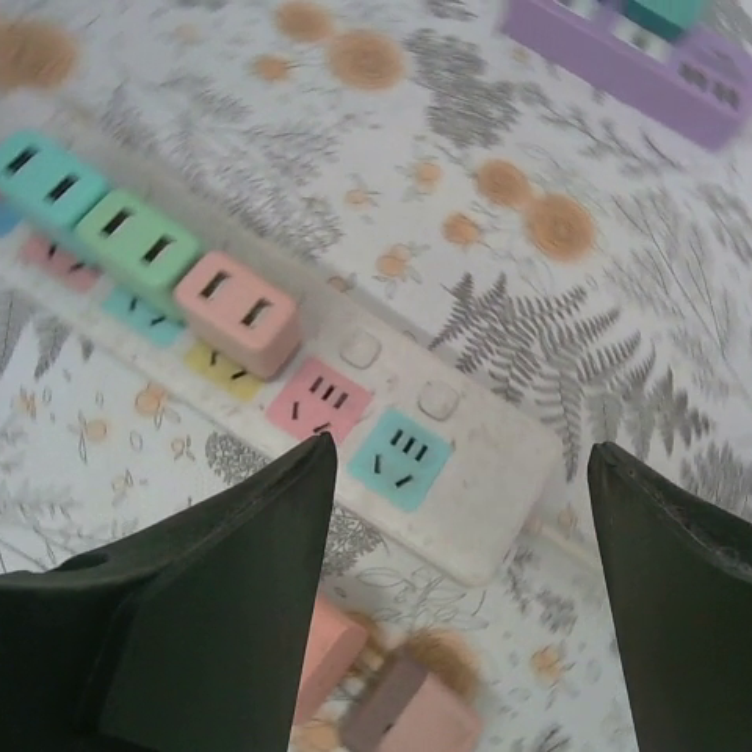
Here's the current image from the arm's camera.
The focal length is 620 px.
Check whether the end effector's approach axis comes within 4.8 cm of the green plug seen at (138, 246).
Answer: No.
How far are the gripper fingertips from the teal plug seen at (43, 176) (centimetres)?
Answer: 19.5 cm.
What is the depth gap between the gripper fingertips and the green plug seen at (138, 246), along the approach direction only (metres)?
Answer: 0.097 m.
